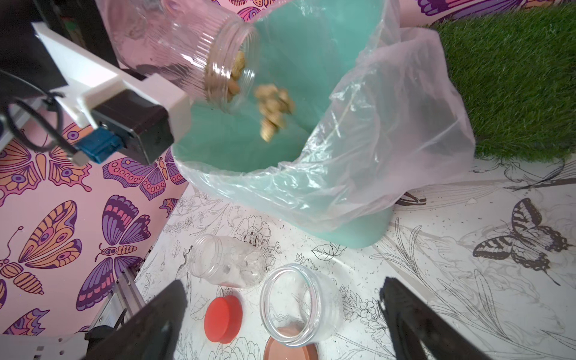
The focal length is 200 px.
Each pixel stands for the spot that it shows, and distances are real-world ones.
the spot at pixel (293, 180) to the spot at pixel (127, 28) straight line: 17.3 cm
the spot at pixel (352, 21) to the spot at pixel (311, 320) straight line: 30.5 cm
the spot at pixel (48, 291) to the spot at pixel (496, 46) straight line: 109.1 cm
